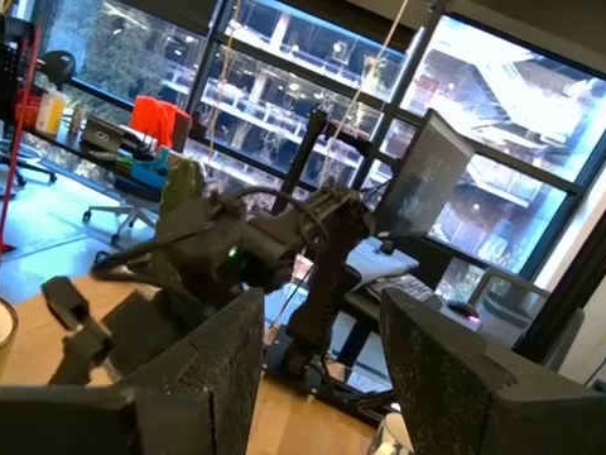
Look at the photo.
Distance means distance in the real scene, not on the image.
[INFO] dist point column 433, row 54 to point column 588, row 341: 8 ft
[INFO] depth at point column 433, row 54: 11 ft
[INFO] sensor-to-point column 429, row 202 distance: 5 ft
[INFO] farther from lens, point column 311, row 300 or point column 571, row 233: Point column 571, row 233
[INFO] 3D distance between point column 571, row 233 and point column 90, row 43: 14 ft
